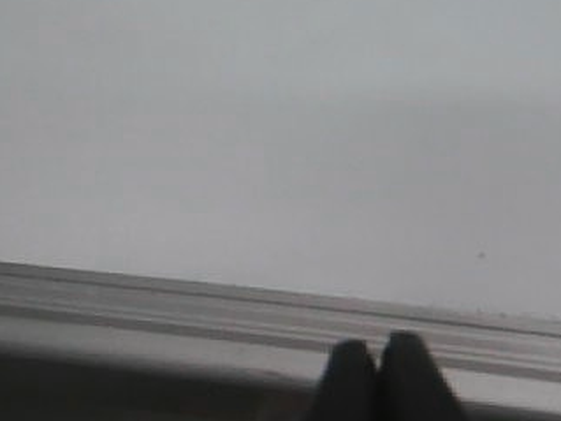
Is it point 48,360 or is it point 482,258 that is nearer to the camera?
point 482,258

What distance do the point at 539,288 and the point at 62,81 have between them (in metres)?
0.122

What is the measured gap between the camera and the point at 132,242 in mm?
207

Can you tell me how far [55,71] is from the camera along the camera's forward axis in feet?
0.705

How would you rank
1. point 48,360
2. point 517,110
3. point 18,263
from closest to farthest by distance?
point 517,110 < point 18,263 < point 48,360

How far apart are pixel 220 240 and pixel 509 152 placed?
69 millimetres

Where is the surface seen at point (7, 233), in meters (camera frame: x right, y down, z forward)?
(-0.064, 0.005, 0.215)

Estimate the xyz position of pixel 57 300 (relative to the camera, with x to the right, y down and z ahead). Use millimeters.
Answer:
(-53, 21, 218)

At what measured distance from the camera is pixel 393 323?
194 millimetres

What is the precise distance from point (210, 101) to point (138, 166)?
23mm

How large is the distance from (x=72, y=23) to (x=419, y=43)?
8.4cm

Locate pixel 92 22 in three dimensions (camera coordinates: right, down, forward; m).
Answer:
(-0.045, -0.045, 0.212)

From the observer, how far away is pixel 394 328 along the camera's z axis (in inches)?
7.64

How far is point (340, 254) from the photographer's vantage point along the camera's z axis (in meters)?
0.195

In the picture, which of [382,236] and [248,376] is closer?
[382,236]

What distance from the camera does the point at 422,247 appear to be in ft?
0.624

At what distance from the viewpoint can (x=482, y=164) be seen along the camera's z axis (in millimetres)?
186

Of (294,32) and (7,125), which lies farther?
(7,125)

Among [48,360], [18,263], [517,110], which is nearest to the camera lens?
[517,110]

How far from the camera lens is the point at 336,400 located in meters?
0.096

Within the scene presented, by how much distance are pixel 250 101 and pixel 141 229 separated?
3.9cm

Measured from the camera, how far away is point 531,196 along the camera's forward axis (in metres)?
0.185

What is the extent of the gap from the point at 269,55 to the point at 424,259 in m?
0.059
